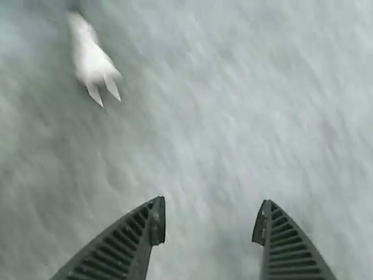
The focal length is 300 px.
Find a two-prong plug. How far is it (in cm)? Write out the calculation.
Location: (93, 63)
Edges: (75, 68), (103, 50)
Span in pixels = √((103 - 75)² + (68 - 50)²) = 33 px
Actual span ≈ 2.4 cm
Distance = focal length · actual span / span in pixels = 300 · 2.4 / 33 = 21.8 cm
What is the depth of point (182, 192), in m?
0.213
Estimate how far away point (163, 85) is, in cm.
22.7
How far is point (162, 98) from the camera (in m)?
0.224
